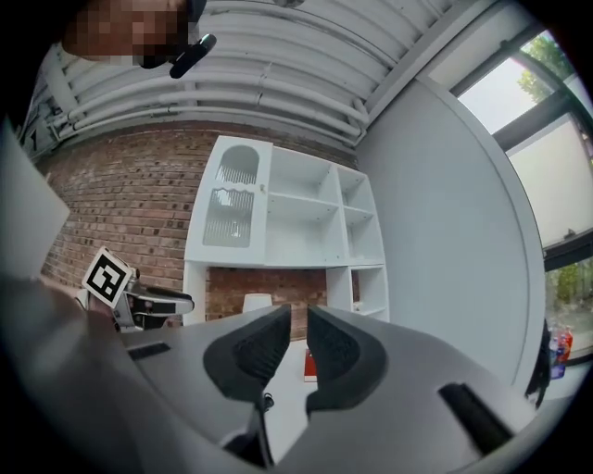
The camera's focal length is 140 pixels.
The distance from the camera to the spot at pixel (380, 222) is 113.3 centimetres.
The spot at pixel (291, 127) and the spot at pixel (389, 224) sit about 133.3 centimetres from each other.
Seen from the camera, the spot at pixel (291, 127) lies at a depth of 121.8 centimetres.
